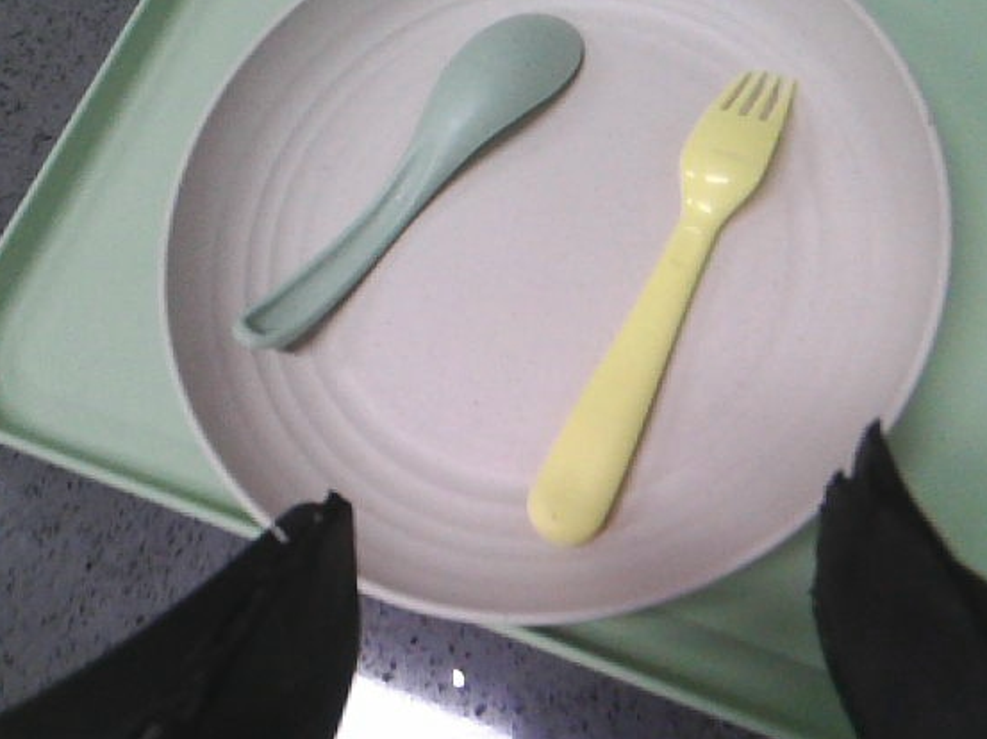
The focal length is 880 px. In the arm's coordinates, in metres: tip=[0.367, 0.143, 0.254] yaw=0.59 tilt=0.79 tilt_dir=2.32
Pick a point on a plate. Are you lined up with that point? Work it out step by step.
Plate: at (425, 404)
Going straight down, the gripper lands at: (657, 636)
Offset right in the picture ~ -0.065 m
Offset up in the picture ~ 0.066 m
Picture right, in the arm's axes = (cos(yaw), sin(yaw)) = (cos(0.59), sin(0.59)) = (0.831, 0.556)
Picture up, in the arm's axes = (-sin(yaw), cos(yaw)) = (-0.556, 0.831)
Move = offset right * picture right + offset up * picture up = -0.065 * (0.831, 0.556) + 0.066 * (-0.556, 0.831) = (-0.091, 0.019) m
Goal = tip + move = (0.367, 0.143) + (-0.091, 0.019) = (0.276, 0.162) m
Distance to move = sqrt((-0.091)**2 + 0.019**2) = 0.093 m
Lined up (within 0.02 m)? 0.093 >= 0.02, so no
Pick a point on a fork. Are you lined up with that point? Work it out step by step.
Fork: at (730, 145)
Going straight down, the gripper lands at: (657, 636)
Offset right in the picture ~ 0.032 m
Offset up in the picture ~ 0.141 m
Picture right, in the arm's axes = (cos(yaw), sin(yaw)) = (cos(0.59), sin(0.59)) = (0.831, 0.556)
Picture up, in the arm's axes = (-sin(yaw), cos(yaw)) = (-0.556, 0.831)
Move = offset right * picture right + offset up * picture up = 0.032 * (0.831, 0.556) + 0.141 * (-0.556, 0.831) = (-0.052, 0.135) m
Goal = tip + move = (0.367, 0.143) + (-0.052, 0.135) = (0.315, 0.278) m
Distance to move = sqrt((-0.052)**2 + 0.135**2) = 0.145 m
Lined up (within 0.02 m)? 0.145 >= 0.02, so no
